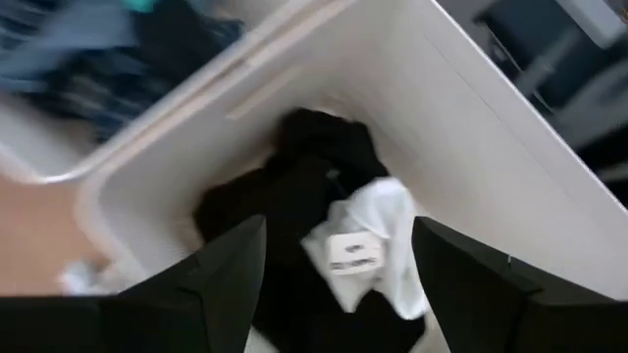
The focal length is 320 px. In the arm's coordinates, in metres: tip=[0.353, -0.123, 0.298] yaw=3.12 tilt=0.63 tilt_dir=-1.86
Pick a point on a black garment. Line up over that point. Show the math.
Black garment: at (324, 163)
Where the gripper would land: (286, 246)
Gap right in the image ≈ 0.034 m
Gap up in the image ≈ 0.080 m
Image right, in the arm's axes = (cos(yaw), sin(yaw)) = (cos(3.12), sin(3.12)) = (-1.000, 0.022)
Image up, in the arm's axes = (-sin(yaw), cos(yaw)) = (-0.022, -1.000)
Move = gap right × image right + gap up × image up = 0.034 × (-1.000, 0.022) + 0.080 × (-0.022, -1.000) = (-0.036, -0.079) m
Goal = tip + move = (0.353, -0.123) + (-0.036, -0.079) = (0.317, -0.202) m
Length of the move = √((-0.036)² + (-0.079)²) = 0.087 m
Lined up already (within 0.02 m)? 0.087 ≥ 0.02, so no
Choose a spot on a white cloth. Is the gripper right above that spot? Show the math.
White cloth: at (378, 211)
Where the gripper would land: (286, 246)
Gap right in the image ≈ 0.077 m
Gap up in the image ≈ 0.031 m
Image right, in the arm's axes = (cos(yaw), sin(yaw)) = (cos(3.12), sin(3.12)) = (-1.000, 0.022)
Image up, in the arm's axes = (-sin(yaw), cos(yaw)) = (-0.022, -1.000)
Move = gap right × image right + gap up × image up = 0.077 × (-1.000, 0.022) + 0.031 × (-0.022, -1.000) = (-0.078, -0.029) m
Goal = tip + move = (0.353, -0.123) + (-0.078, -0.029) = (0.275, -0.152) m
Length of the move = √((-0.078)² + (-0.029)²) = 0.083 m
Lined up (within 0.02 m)? 0.083 ≥ 0.02, so no
